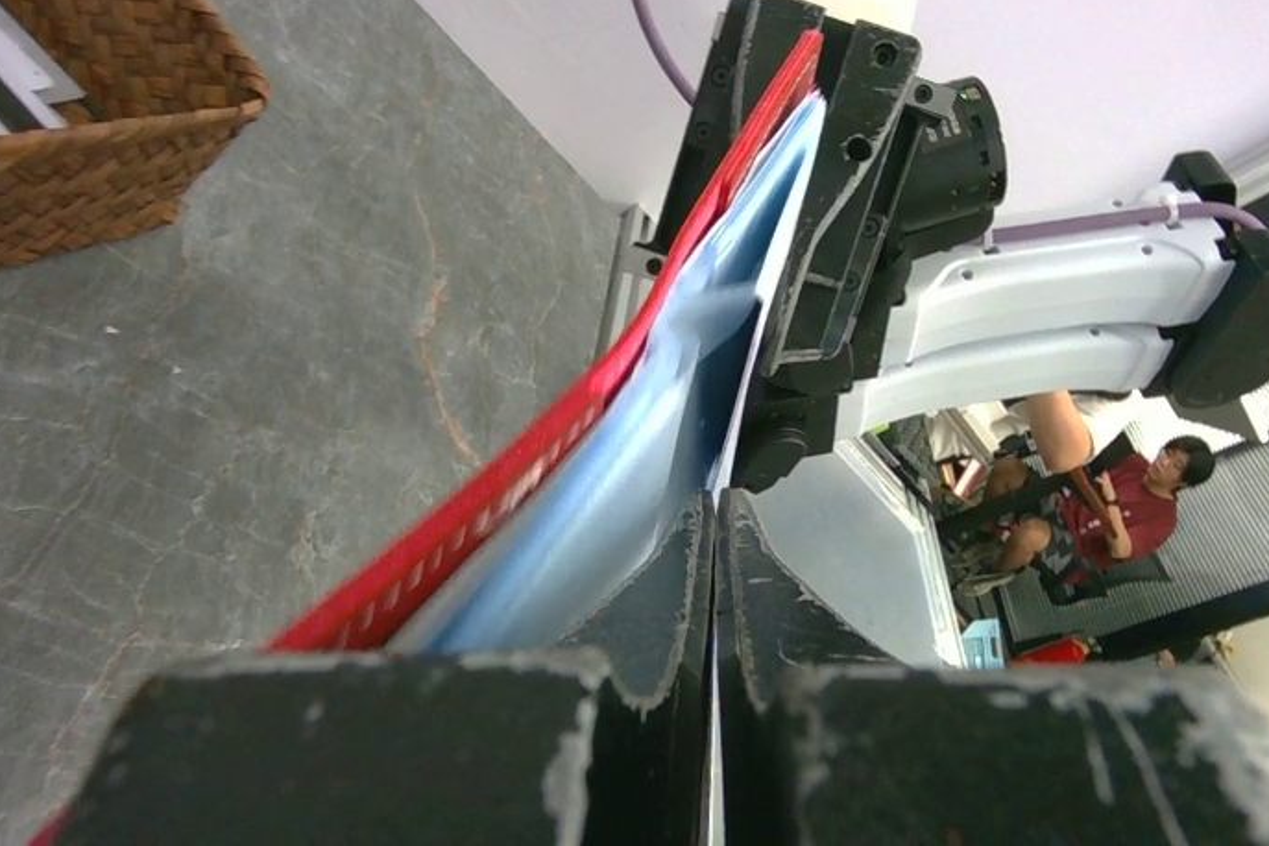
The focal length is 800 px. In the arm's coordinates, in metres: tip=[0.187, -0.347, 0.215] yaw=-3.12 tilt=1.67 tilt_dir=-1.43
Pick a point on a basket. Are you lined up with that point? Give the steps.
Basket: at (47, 191)
Going straight down, the gripper lands at: (182, 803)
Error right in the picture ≈ -0.131 m
Error up in the picture ≈ 0.120 m
Picture right, in the arm's axes = (cos(yaw), sin(yaw)) = (cos(-3.12), sin(-3.12)) = (-1.000, -0.022)
Picture up, in the arm's axes = (-sin(yaw), cos(yaw)) = (0.022, -1.000)
Move = error right · picture right + error up · picture up = -0.131 · (-1.000, -0.022) + 0.120 · (0.022, -1.000) = (0.134, -0.117) m
Target = tip + move = (0.187, -0.347) + (0.134, -0.117) = (0.321, -0.464) m
Length of the move = √(0.134² + (-0.117)²) = 0.178 m
Lined up (within 0.02 m)? 0.178 ≥ 0.02, so no
